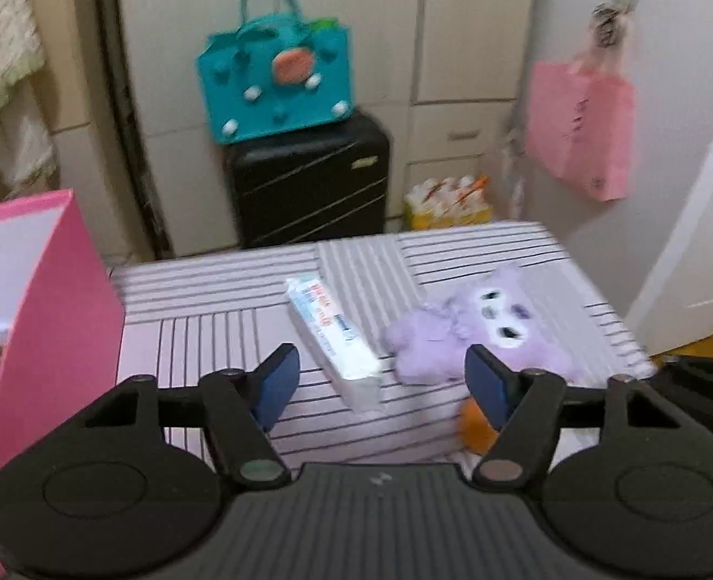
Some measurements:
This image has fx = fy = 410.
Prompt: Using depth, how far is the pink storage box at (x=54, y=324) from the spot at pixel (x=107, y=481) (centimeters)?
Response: Close to 16.3 centimeters.

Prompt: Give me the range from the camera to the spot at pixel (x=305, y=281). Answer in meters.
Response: Approximately 0.256 meters.

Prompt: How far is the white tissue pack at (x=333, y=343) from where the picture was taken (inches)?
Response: The white tissue pack at (x=333, y=343) sits about 8.8 inches away.

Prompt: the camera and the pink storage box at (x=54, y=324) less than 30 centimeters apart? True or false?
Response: True

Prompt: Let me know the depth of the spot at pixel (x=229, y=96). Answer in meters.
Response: 0.687 meters or so.

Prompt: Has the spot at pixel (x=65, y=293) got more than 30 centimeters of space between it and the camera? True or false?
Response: False

